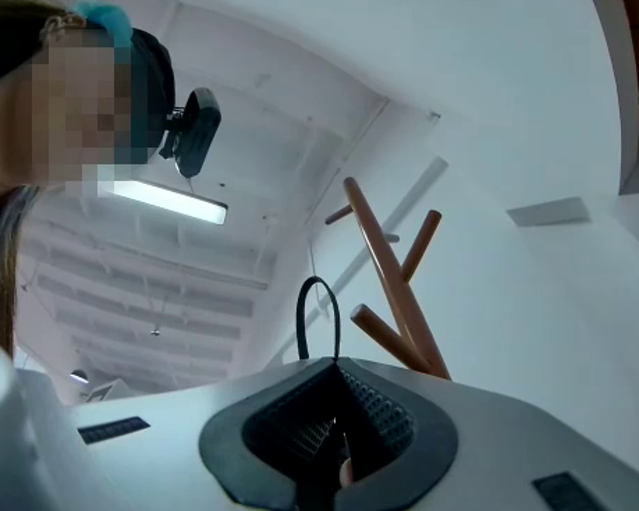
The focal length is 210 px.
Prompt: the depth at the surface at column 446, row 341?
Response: 65 centimeters

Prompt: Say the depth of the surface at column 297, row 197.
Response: 218 centimeters

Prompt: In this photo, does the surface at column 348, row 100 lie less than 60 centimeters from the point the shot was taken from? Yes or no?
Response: no

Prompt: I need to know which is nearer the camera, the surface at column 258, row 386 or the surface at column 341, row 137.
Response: the surface at column 258, row 386

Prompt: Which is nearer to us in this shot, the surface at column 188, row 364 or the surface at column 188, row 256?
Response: the surface at column 188, row 256

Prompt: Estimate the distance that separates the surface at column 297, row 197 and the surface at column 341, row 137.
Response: 77 centimeters

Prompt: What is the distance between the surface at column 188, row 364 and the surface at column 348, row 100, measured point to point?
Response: 597 centimeters

